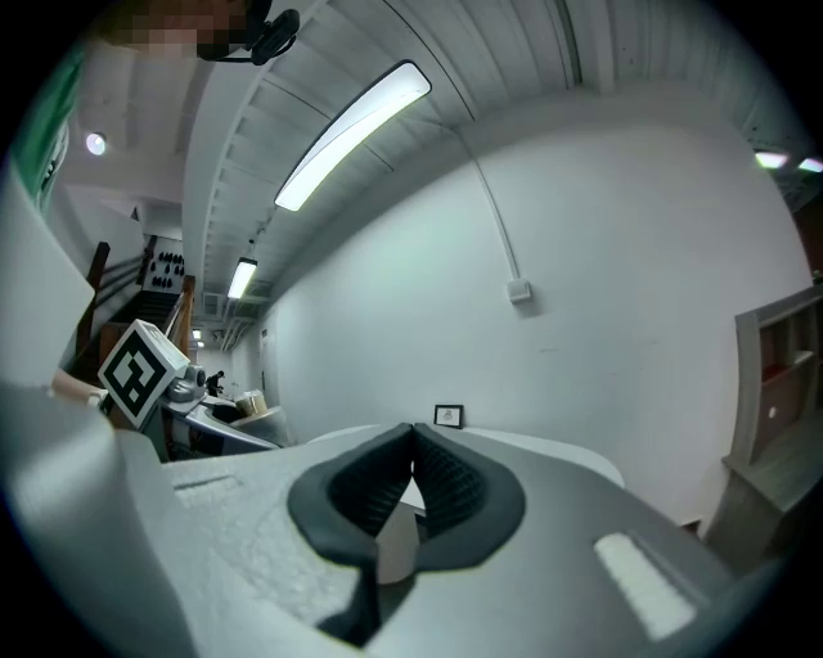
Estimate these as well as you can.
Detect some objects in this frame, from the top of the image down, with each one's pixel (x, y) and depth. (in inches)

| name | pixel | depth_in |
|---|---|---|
| rectangular ceiling light | [246, 267] | 66.5 |
| white electrical box | [518, 289] | 29.0 |
| small black picture frame | [445, 415] | 35.7 |

